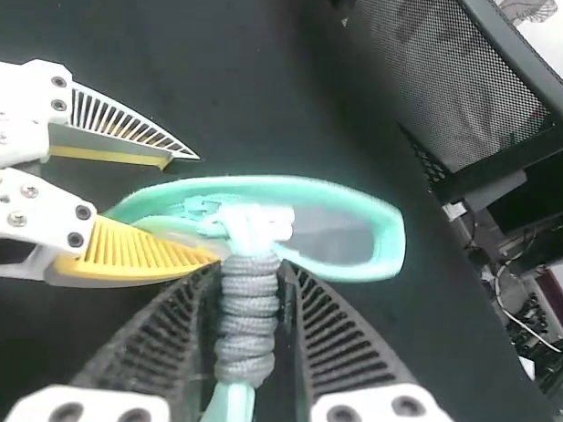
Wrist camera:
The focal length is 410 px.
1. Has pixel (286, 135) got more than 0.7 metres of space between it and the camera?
Nope
